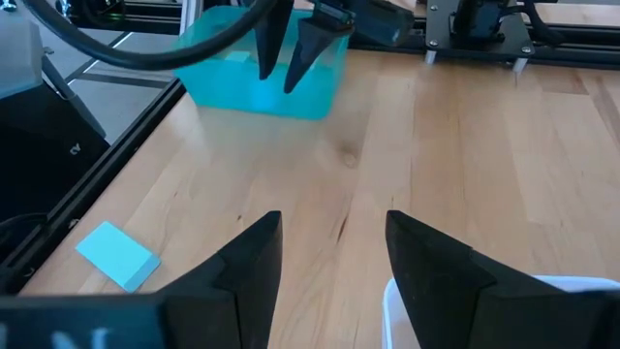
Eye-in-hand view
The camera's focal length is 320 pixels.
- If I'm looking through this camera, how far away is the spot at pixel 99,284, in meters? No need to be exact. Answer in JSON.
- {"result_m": 0.24}
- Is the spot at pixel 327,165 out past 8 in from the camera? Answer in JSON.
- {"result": true}
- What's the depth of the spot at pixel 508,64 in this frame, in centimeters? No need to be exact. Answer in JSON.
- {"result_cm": 41}
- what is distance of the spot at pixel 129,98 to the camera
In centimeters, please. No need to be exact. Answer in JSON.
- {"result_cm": 147}
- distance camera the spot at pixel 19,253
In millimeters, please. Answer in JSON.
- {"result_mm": 254}
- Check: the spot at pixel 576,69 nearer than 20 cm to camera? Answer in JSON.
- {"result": false}
